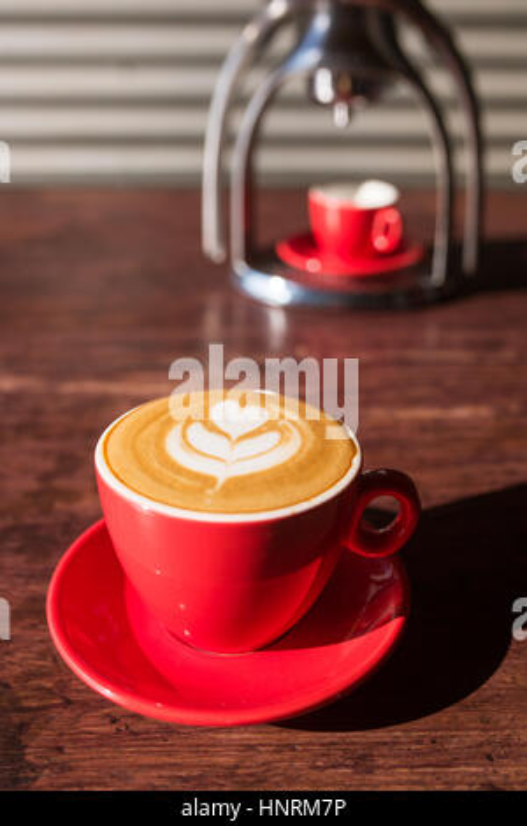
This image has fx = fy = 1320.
How far from the camera would you say the small red espresso cup located at (246, 556) is?
(a) 46.4 cm
(b) 33.0 cm
(a)
Which measures more along its longest side: the red saucer located at (220, 677) or the small red espresso cup located at (246, 556)?
(a) the small red espresso cup
(b) the red saucer
(b)
what depth is the red saucer located at (220, 677) at
(a) 47.9 cm
(b) 22.1 cm
(a)
